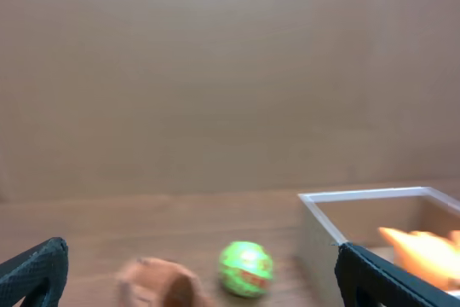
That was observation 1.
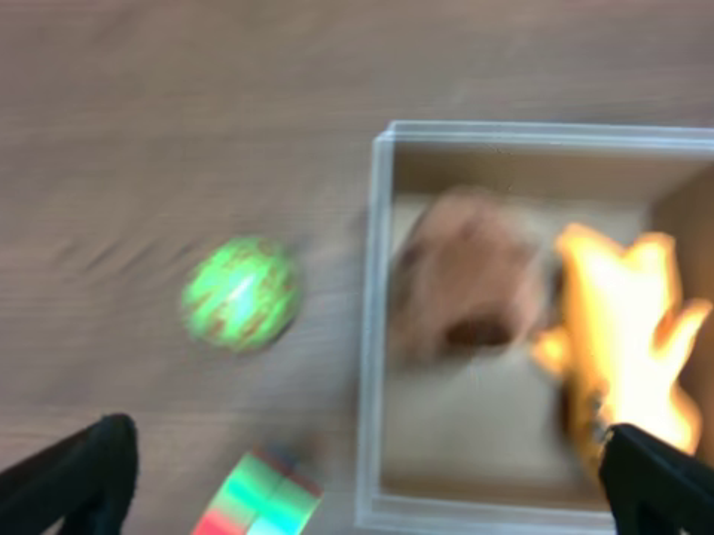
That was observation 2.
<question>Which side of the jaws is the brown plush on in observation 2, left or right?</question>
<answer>Right</answer>
